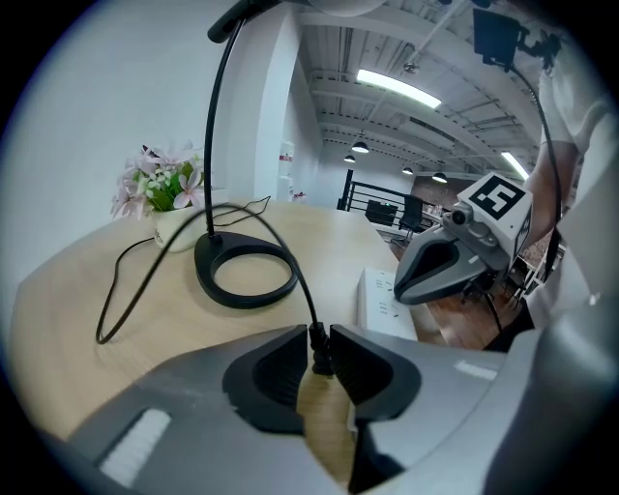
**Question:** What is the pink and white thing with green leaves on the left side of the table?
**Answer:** A pot of flowers

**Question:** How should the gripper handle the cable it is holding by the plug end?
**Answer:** Grip the plug firmly by its body and avoid pulling on the thin cord.

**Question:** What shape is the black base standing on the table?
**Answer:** A ring

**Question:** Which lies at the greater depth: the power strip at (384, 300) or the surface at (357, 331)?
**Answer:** the power strip at (384, 300)

